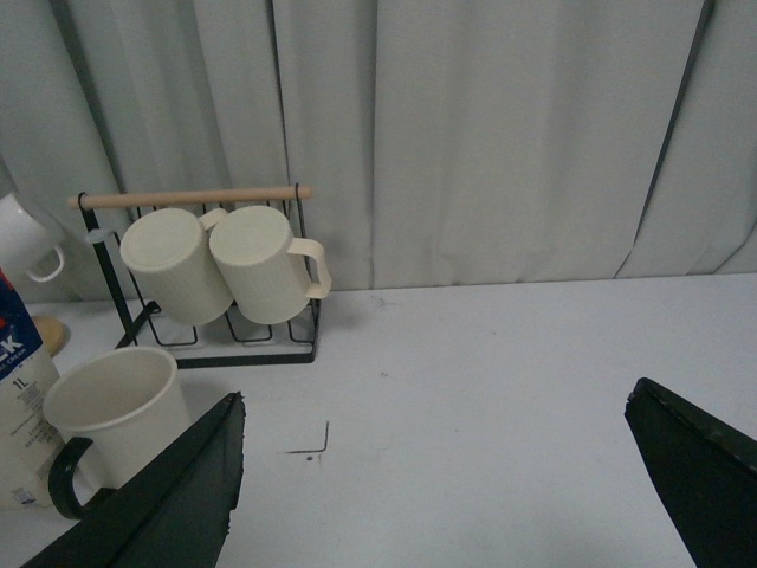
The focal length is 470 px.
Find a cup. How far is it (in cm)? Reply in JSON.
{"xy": [258, 255], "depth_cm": 41.8}
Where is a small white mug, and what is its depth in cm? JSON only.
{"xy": [30, 233], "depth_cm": 48.2}
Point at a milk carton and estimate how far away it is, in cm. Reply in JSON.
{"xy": [30, 443], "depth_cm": 35.2}
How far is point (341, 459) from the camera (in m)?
0.407
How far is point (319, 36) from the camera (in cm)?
44.6
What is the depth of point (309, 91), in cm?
47.5
